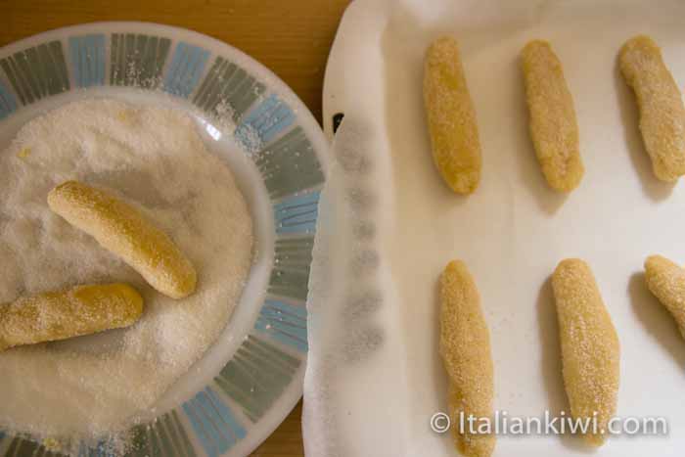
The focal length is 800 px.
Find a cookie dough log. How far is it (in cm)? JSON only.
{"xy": [587, 346], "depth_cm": 37.4}
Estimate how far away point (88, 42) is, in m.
0.402
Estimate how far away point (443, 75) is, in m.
0.413
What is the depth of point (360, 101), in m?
0.405
